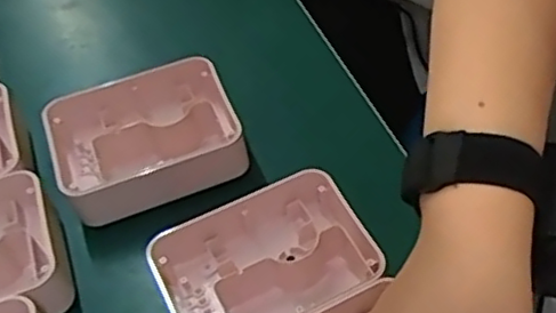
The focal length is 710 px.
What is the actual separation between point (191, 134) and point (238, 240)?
96 mm

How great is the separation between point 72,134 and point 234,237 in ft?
0.517

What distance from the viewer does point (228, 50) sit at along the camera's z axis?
2.345 feet

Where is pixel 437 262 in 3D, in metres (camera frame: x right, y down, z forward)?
(0.065, 0.043, 0.281)

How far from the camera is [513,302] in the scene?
0.265 meters

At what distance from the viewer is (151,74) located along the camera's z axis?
0.558m

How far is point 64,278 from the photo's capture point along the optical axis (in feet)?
1.507

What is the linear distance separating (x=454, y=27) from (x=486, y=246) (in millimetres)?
105

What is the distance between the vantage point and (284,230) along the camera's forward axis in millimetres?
500

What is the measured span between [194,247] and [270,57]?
29.6cm

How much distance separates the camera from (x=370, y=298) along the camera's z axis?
1.384 ft

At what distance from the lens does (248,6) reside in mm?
714

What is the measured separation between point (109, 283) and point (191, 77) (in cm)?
16.8

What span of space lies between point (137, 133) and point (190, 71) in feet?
0.219

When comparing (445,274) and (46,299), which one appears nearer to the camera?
(445,274)

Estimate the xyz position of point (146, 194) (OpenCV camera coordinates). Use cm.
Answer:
(-8.9, 2.7, 51.2)

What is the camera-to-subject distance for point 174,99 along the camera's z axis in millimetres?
571

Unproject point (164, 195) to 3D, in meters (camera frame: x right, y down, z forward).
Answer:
(-0.078, 0.028, 0.519)

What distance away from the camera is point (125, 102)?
22.11 inches
